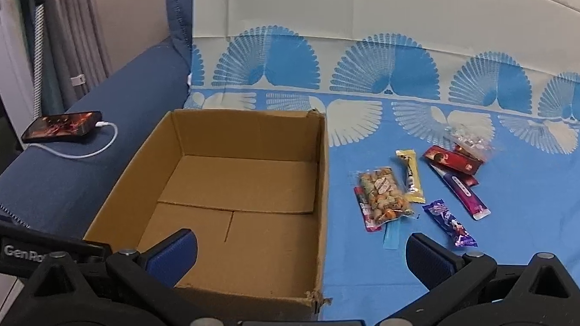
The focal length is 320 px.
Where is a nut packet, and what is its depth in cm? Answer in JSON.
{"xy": [387, 202], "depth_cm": 50.7}
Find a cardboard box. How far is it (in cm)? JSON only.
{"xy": [242, 178], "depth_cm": 56.0}
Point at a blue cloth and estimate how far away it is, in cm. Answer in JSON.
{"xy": [56, 194], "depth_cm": 36.5}
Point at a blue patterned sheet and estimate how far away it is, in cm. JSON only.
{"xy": [564, 187], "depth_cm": 52.5}
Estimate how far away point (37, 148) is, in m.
0.404
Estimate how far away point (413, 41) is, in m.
0.719
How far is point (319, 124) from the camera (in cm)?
54.3
